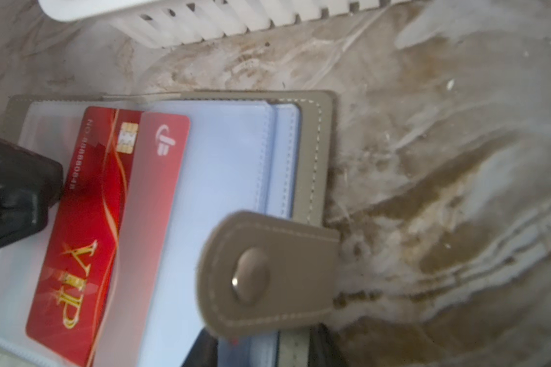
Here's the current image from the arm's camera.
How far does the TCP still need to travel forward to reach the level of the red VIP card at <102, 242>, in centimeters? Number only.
3.2
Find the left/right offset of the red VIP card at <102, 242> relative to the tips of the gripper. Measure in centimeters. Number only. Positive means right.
-6.0
